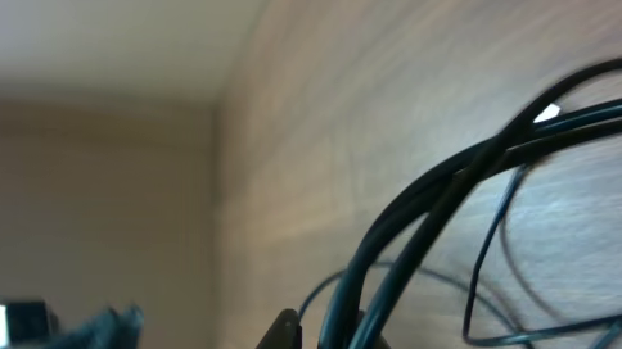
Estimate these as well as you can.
For this photo, is the spot at (487,125) or the spot at (315,299) closer to the camera? Answer: spot at (487,125)
I'd like to know how much farther the spot at (44,245) is than the spot at (483,313) from where the camera is. (Unit: cm) Leave out the unit. Answer: 60.8
I'd like to know the distance between the spot at (483,313) and the spot at (315,299). (Unit: cm) Leave out the unit. Answer: 24.7
Which sits closer to the camera, the spot at (437,293) or the spot at (55,127), in this frame? Answer: spot at (437,293)
Using depth, how far is the spot at (44,245) from the spot at (55,127), in cm? Leave out the unit. Answer: 25.1
camera to the spot at (192,272) distance pls
(Unit: cm) Leave out the unit. Answer: 94.2
